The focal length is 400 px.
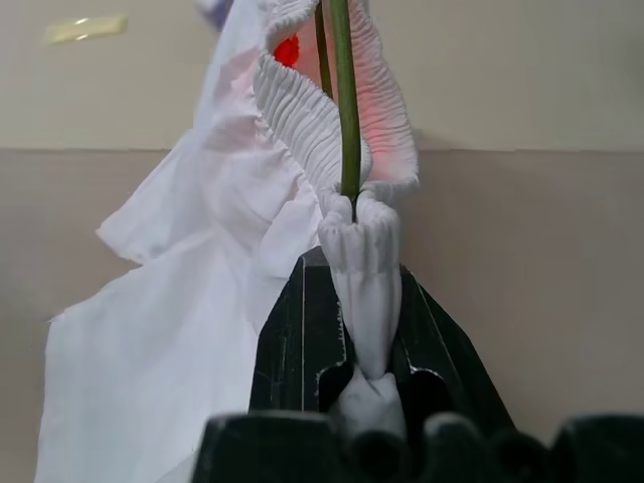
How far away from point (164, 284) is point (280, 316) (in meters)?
0.21

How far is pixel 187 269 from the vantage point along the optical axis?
257 mm

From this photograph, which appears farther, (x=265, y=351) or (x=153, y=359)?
(x=153, y=359)

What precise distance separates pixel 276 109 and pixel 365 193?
0.166ft

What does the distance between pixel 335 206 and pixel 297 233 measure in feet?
0.14

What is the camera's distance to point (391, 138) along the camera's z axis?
0.11m

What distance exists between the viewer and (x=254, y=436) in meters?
0.05

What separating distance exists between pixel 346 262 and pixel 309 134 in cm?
5.2

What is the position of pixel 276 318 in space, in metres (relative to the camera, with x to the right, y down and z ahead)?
(-0.007, 0.013, 0.066)

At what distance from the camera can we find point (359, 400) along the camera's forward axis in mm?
59

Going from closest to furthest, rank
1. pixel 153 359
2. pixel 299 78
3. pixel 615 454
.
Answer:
pixel 615 454 → pixel 299 78 → pixel 153 359

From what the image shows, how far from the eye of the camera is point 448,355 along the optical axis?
0.06 meters

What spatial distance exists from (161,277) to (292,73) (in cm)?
19.4

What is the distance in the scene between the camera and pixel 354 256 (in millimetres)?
64

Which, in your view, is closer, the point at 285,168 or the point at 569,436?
the point at 569,436

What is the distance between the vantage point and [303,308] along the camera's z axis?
65 millimetres

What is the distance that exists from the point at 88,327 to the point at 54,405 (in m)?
0.06

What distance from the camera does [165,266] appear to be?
264mm

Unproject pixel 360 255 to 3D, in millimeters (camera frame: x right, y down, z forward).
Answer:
(7, 2, 64)

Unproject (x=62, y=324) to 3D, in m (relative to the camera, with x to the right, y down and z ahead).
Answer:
(-0.189, 0.062, 0.293)

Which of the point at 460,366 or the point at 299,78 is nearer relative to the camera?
the point at 460,366

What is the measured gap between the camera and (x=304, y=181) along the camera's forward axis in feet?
0.38

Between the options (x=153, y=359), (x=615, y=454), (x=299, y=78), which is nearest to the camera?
(x=615, y=454)
